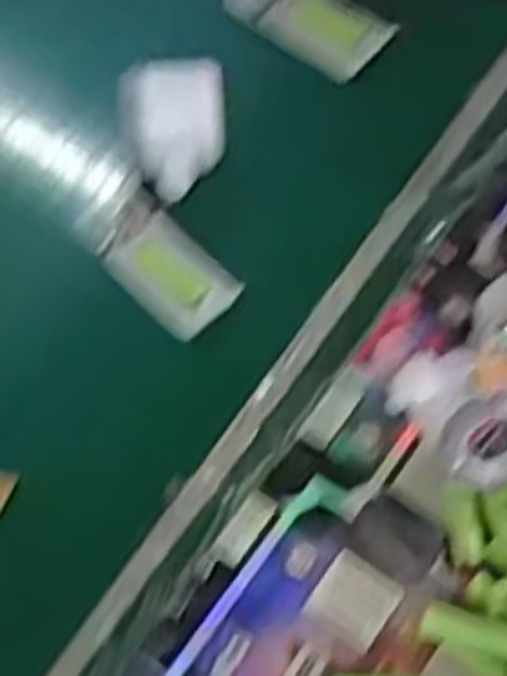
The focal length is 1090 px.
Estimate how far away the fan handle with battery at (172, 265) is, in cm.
63.1
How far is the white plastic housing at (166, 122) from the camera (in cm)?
64.0
